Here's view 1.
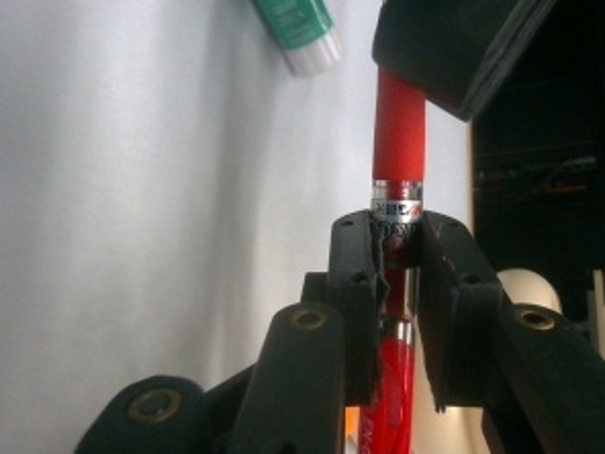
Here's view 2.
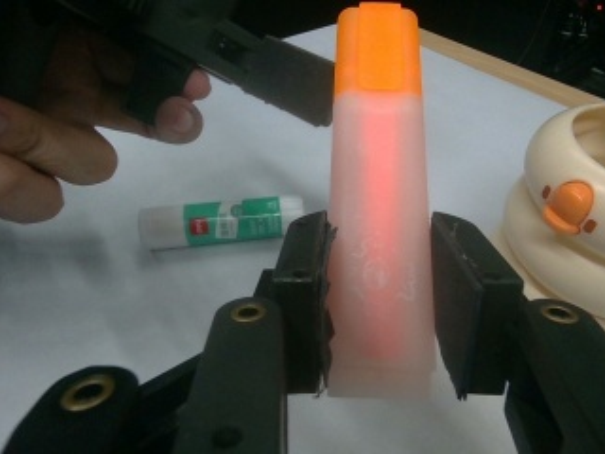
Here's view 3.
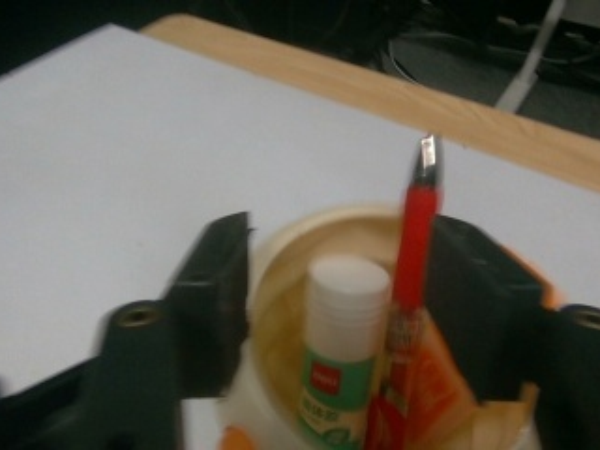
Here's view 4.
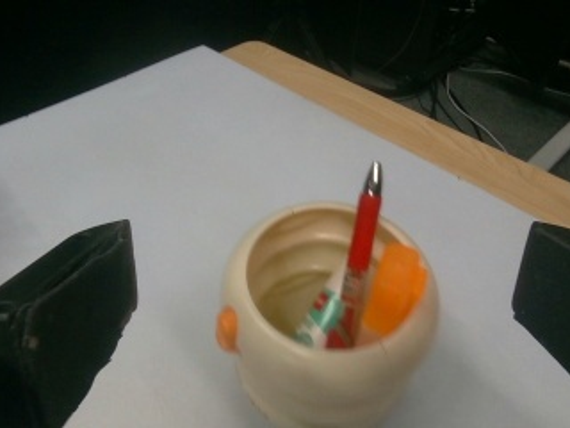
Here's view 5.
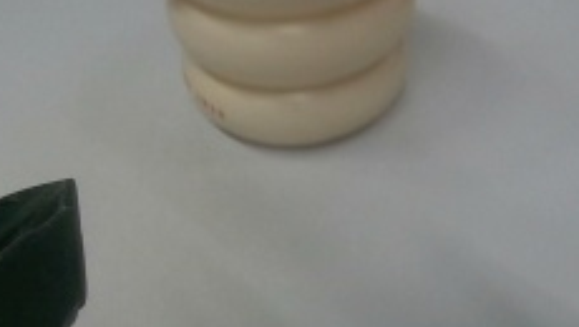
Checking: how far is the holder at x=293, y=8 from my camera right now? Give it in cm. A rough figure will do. ~18 centimeters
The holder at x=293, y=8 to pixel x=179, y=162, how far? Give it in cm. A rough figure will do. ~9 centimeters
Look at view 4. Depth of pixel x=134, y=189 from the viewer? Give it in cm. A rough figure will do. ~35 centimeters
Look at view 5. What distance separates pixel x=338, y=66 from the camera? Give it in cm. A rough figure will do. ~20 centimeters
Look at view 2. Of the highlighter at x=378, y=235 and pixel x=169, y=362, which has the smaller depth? The highlighter at x=378, y=235
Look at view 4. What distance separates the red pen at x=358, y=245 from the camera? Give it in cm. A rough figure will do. ~19 centimeters
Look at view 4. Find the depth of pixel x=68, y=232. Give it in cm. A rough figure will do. ~32 centimeters
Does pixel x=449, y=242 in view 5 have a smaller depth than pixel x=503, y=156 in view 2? Yes
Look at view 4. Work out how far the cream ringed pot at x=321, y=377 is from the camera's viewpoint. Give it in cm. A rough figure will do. ~15 centimeters
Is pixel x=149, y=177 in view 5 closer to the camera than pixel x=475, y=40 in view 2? Yes
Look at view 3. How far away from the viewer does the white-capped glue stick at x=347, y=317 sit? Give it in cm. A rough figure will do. ~13 centimeters
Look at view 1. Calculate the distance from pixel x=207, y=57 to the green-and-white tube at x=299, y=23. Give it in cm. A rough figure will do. ~4 centimeters
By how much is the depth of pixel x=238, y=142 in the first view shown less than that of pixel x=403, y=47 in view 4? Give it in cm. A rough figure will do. 122 centimeters
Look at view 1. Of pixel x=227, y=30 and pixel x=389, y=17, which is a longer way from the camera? Pixel x=227, y=30
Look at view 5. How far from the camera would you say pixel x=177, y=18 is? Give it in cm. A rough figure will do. ~21 centimeters
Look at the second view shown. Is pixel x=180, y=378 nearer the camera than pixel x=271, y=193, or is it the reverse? Pixel x=180, y=378
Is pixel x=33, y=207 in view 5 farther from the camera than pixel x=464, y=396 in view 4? No
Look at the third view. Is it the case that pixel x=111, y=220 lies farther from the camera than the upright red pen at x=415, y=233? Yes
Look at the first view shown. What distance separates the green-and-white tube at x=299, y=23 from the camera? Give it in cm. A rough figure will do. ~18 centimeters
